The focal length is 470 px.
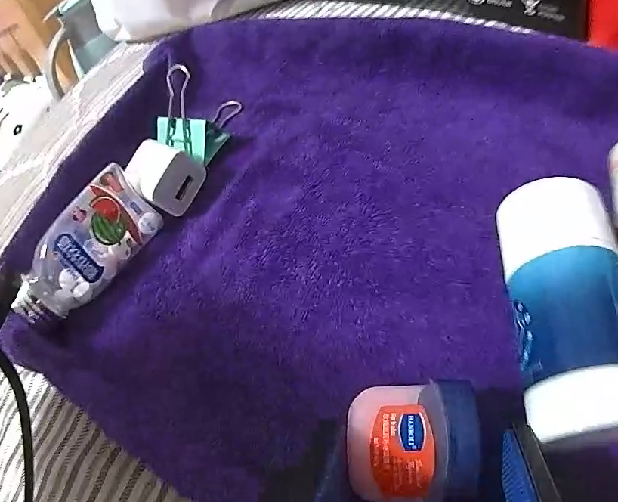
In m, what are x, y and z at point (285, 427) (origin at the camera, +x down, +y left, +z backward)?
(0.057, 0.009, -0.145)

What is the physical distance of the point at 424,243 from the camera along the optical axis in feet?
0.544

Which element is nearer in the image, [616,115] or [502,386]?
[502,386]

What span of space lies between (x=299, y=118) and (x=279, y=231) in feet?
0.234

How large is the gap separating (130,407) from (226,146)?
0.457 feet

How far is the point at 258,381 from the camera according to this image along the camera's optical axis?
15.8 cm

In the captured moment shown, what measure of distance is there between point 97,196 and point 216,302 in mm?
78

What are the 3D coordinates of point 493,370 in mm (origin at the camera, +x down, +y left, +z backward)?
(37, -56, -131)

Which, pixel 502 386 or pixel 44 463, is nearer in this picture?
pixel 502 386

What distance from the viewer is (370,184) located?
0.190 metres

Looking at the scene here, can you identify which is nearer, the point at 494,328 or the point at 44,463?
the point at 494,328

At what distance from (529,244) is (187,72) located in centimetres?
22.8

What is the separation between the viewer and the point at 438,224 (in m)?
0.168

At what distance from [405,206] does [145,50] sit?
339mm

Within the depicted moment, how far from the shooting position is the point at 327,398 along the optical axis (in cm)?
14.5

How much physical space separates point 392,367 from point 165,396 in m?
0.088

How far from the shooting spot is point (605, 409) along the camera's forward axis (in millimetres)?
84

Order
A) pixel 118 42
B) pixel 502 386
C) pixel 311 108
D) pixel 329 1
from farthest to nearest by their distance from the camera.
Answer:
pixel 118 42
pixel 329 1
pixel 311 108
pixel 502 386

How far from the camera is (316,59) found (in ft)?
0.774

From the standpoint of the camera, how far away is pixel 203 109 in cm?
26.7

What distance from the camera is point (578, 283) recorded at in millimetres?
103

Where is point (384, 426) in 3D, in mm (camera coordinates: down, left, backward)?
(45, -19, -113)

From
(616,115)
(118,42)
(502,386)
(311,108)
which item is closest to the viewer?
(502,386)
